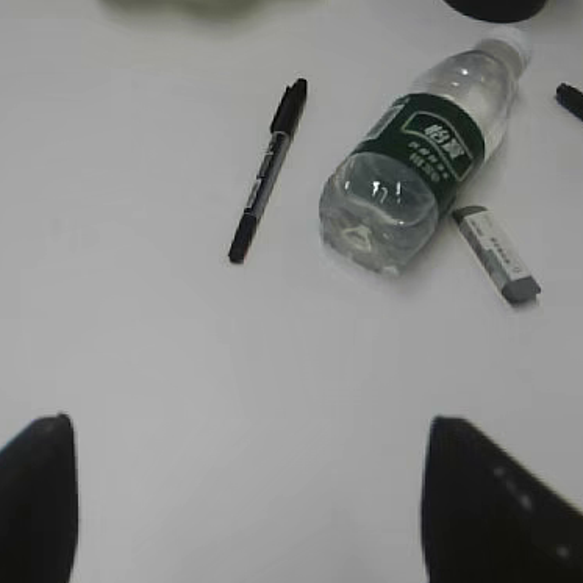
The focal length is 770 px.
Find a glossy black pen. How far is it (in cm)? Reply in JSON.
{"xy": [291, 105], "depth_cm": 46.2}
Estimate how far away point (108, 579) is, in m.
0.32
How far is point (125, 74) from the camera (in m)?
0.49
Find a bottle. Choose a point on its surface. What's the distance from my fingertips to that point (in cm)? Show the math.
Where the fingertips would meet: pixel (246, 470), depth ≈ 12.0 cm
Bottle: pixel (385, 199), depth ≈ 37.6 cm
Ahead = object depth − fingertip depth = 37.6 − 12.0 = 25.6 cm
Right of the fingertips ≈ 7.3 cm
Down from the fingertips ≈ -6.5 cm
Total distance = √(ahead² + right² + down²) = √(25.6² + 7.3² + (-6.5)²) = 27.4 cm
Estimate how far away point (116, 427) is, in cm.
35.6
